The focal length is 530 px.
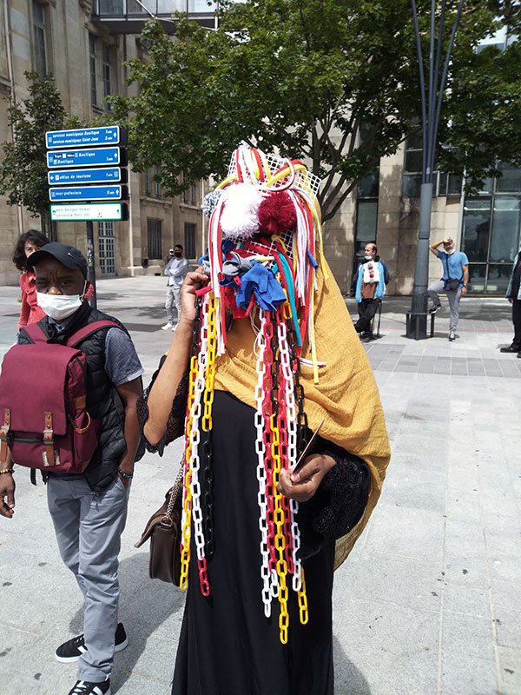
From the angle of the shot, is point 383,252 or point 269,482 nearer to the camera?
point 269,482

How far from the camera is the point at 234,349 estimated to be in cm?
148

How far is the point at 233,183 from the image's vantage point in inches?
62.1

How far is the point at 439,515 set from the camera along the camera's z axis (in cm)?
373

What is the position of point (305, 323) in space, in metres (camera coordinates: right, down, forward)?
(0.12, -0.07, 1.47)

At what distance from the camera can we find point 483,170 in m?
12.9

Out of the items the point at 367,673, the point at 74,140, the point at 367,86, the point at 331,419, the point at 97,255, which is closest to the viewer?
the point at 331,419

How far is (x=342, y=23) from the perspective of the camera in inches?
443

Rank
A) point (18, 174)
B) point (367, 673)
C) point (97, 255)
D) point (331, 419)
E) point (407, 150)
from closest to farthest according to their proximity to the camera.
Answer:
1. point (331, 419)
2. point (367, 673)
3. point (18, 174)
4. point (407, 150)
5. point (97, 255)

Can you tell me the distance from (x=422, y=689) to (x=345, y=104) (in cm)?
1462

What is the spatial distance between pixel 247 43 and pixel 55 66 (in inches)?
657

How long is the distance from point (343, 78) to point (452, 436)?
8440 millimetres

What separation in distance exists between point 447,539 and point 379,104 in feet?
40.2

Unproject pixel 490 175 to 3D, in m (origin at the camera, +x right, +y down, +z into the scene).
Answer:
(5.78, -4.34, 13.28)

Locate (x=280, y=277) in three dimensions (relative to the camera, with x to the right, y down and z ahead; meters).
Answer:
(0.05, -0.19, 1.46)

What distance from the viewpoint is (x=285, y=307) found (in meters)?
1.45

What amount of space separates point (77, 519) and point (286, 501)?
119cm

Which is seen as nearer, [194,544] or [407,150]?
[194,544]

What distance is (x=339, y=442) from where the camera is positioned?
142cm

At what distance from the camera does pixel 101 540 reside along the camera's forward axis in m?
2.13

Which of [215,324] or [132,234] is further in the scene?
[132,234]

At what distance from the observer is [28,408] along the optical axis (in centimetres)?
197

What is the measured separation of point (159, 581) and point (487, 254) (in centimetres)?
1907
